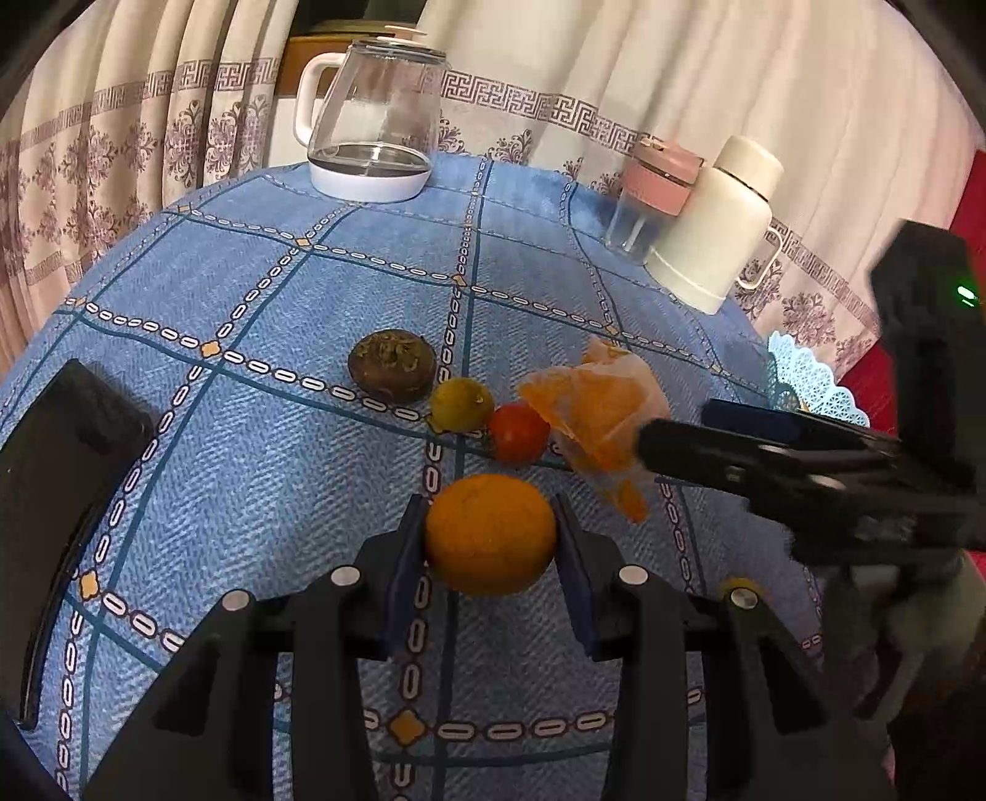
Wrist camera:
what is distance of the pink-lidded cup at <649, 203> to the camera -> 38.0 centimetres
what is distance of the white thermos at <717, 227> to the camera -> 36.7 centimetres
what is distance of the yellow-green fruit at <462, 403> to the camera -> 16.4 centimetres
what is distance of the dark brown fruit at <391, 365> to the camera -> 16.6 centimetres
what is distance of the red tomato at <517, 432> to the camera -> 15.8 centimetres
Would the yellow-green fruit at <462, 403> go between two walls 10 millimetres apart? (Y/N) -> N
